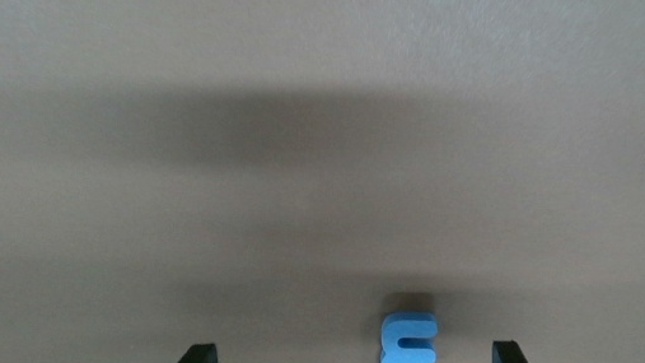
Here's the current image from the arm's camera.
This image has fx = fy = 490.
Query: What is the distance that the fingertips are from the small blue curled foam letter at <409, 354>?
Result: about 2.1 inches
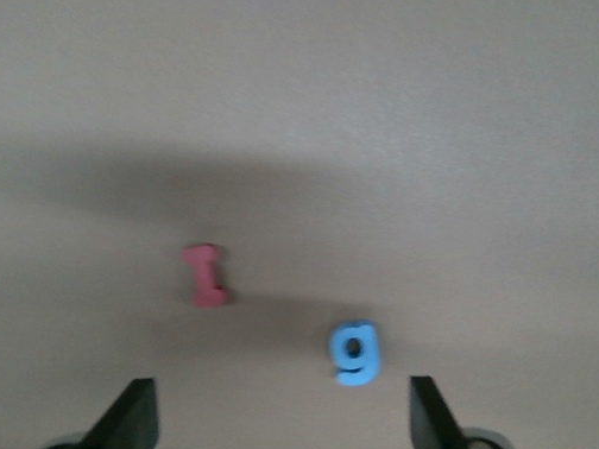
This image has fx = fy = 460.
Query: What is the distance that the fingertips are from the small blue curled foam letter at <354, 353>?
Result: about 3.6 inches
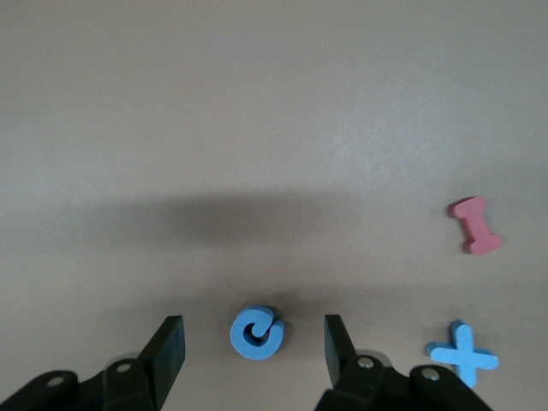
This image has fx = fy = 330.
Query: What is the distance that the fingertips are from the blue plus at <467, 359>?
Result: about 5.0 inches
